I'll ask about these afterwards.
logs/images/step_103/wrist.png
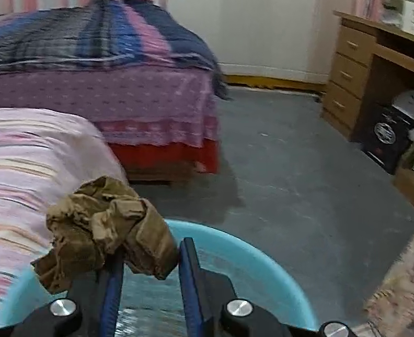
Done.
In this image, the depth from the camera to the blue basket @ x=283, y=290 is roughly 28 centimeters.
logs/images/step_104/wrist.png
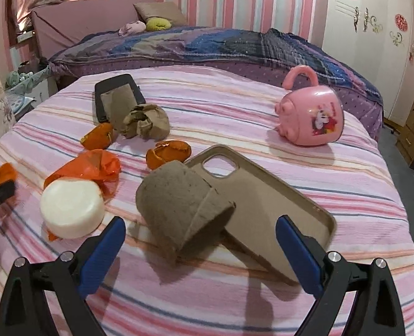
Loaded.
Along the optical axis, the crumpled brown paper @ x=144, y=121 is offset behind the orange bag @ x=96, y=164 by 4 centimeters.
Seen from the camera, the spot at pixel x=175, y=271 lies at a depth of 12 centimeters.
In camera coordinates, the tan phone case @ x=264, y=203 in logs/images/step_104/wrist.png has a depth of 16 centimeters.
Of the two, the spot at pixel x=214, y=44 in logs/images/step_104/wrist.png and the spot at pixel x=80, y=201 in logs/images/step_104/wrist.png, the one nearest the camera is the spot at pixel x=80, y=201 in logs/images/step_104/wrist.png.
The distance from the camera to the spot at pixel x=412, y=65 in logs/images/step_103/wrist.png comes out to 129 centimeters.
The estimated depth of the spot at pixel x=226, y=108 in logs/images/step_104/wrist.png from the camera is 27 centimeters.
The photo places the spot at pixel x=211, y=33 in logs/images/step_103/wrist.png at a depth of 224 centimeters.
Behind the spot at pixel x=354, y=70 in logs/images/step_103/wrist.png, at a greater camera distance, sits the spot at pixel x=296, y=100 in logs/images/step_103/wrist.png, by 62 centimeters.
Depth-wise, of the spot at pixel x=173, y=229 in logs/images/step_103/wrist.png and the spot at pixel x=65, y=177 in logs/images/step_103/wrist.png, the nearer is the spot at pixel x=173, y=229 in logs/images/step_103/wrist.png.
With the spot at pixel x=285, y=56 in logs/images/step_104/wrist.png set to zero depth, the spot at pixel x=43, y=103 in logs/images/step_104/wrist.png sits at -37 centimeters.
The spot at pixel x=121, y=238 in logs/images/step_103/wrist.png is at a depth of 10 centimeters.
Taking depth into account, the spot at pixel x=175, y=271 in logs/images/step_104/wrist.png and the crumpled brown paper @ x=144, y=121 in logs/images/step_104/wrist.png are 16 centimeters apart.
